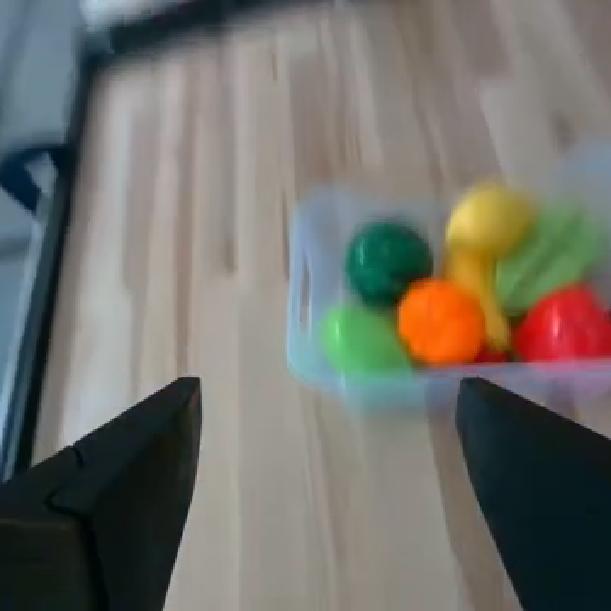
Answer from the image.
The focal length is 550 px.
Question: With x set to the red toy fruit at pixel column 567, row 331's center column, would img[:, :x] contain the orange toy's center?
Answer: yes

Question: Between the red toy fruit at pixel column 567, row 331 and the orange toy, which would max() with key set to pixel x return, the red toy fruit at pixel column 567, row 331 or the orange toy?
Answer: the red toy fruit

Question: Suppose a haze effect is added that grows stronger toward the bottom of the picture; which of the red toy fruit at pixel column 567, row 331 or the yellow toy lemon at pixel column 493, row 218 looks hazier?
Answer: the red toy fruit

